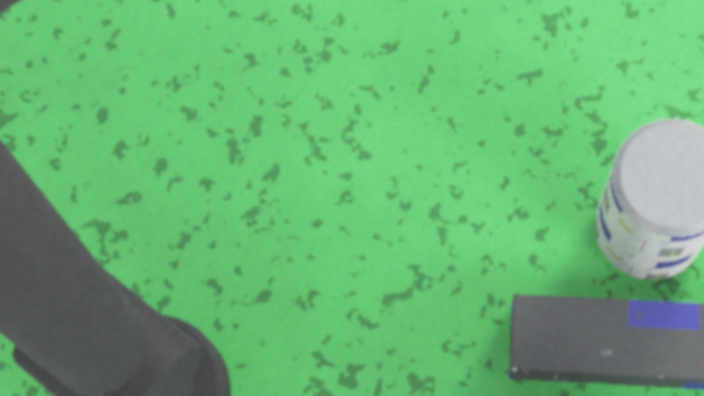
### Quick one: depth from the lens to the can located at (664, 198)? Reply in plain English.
The scene depth at the can located at (664, 198) is 84.1 centimeters.

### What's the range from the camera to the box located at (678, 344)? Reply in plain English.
From where the picture was taken, the box located at (678, 344) is about 90.2 centimeters away.

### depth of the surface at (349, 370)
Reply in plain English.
Seen from the camera, the surface at (349, 370) lies at a depth of 95.2 centimeters.

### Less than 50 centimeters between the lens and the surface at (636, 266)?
no

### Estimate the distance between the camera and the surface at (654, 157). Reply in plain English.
From the viewpoint of this photo, the surface at (654, 157) is 84.7 centimeters away.

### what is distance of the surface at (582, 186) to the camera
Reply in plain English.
In this image, the depth of the surface at (582, 186) is roughly 97.1 centimeters.

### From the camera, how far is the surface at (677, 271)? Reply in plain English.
In this image, the depth of the surface at (677, 271) is roughly 94.0 centimeters.

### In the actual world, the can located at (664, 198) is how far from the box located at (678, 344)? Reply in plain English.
The vector from the can located at (664, 198) to the box located at (678, 344) has a length of 10.5 centimeters.

